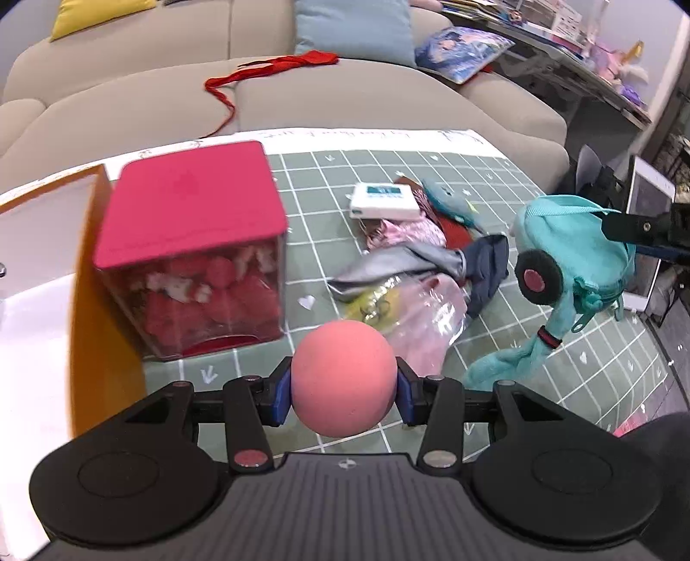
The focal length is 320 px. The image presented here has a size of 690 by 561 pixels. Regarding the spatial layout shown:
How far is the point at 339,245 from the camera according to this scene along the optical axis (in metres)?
0.345

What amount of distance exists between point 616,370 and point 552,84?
5.702 feet

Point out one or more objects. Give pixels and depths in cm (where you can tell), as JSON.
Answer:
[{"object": "orange-edged white box", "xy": [39, 276]}, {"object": "pink foam ball", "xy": [343, 378], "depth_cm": 11.4}, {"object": "green checked mat", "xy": [431, 168], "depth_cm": 48.9}, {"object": "white flat case", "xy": [382, 200], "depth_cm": 33.0}]

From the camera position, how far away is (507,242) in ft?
1.131

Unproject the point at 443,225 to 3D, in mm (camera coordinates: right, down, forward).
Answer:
(113, -72, 357)

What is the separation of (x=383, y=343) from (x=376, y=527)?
3.46 inches

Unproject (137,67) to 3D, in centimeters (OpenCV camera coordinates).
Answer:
(-71.9, -76.0, 73.6)

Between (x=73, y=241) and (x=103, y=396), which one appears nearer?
(x=103, y=396)

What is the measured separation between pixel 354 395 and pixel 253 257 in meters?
0.115

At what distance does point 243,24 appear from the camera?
80.7 centimetres

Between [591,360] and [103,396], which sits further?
[591,360]

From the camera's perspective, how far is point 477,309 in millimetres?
295

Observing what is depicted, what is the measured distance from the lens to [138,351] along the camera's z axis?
220mm

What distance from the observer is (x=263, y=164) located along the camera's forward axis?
216mm

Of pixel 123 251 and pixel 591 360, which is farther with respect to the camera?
pixel 591 360

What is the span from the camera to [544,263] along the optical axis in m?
0.151

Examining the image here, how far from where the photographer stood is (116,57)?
2.214 ft

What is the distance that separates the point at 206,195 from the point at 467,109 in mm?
861
